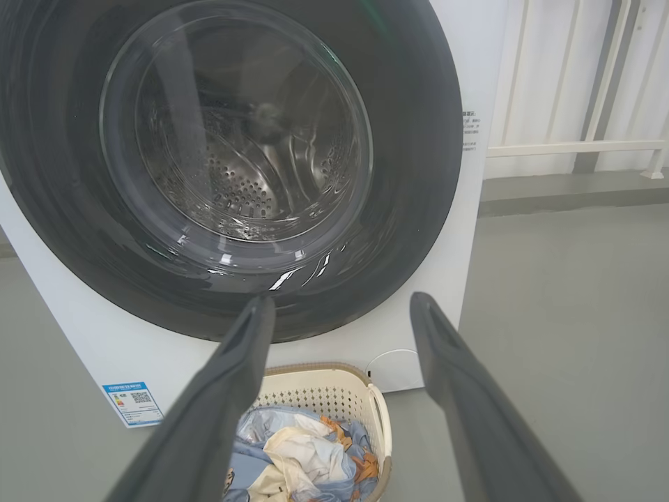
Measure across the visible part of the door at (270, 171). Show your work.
Actual span ≈ 45.9 cm
Endpoints: (2, 171), (458, 171)
Span in the image = 458 - 2 = 456 px
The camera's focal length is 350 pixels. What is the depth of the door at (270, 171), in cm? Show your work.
Depth = focal length · actual span / span in the image = 350 · 45.9 / 456 = 35.2 cm
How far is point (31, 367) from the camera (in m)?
0.706
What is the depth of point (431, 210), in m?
0.391
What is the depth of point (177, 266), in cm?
42.0
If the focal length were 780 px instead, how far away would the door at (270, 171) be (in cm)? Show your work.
Depth = focal length · actual span / span in the image = 780 · 45.9 / 456 = 78.5 cm
